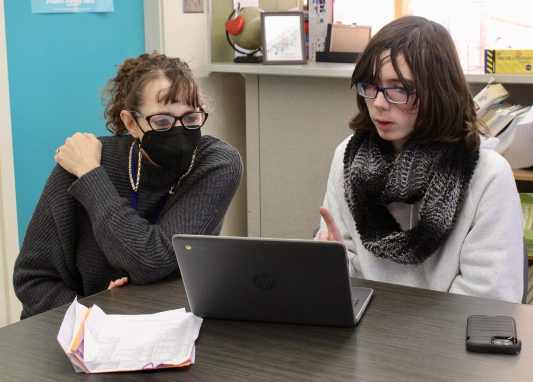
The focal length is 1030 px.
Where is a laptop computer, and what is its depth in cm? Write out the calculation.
Position in the image: (270, 281)
Edges: (179, 266), (371, 295)
Size in the image = sqrt((371 - 179)^2 + (295 - 266)^2) = 194 px
Actual size: about 30.4 cm
Depth = focal length * actual size / size in the image = 1030 * 30.4 / 194 = 161.4 cm
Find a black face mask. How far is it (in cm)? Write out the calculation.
Position in the image: (171, 147)
Edges: (140, 146), (195, 147)
Size in the image = sqrt((195 - 140)^2 + (147 - 146)^2) = 55 px
Actual size: about 10.4 cm
Depth = focal length * actual size / size in the image = 1030 * 10.4 / 55 = 194.8 cm
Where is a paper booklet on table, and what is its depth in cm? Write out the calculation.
Position in the image: (127, 340)
Edges: (57, 339), (195, 340)
Size in the image = sqrt((195 - 57)^2 + (340 - 339)^2) = 138 px
Actual size: about 21.1 cm
Depth = focal length * actual size / size in the image = 1030 * 21.1 / 138 = 157.5 cm
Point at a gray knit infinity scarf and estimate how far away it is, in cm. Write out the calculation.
Position in the image: (408, 187)
Edges: (347, 205), (469, 179)
Size in the image = sqrt((469 - 347)^2 + (205 - 179)^2) = 125 px
Actual size: about 23.2 cm
Depth = focal length * actual size / size in the image = 1030 * 23.2 / 125 = 191.2 cm
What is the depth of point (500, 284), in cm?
185.5
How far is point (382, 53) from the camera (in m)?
1.902
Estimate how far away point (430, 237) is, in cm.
187.2
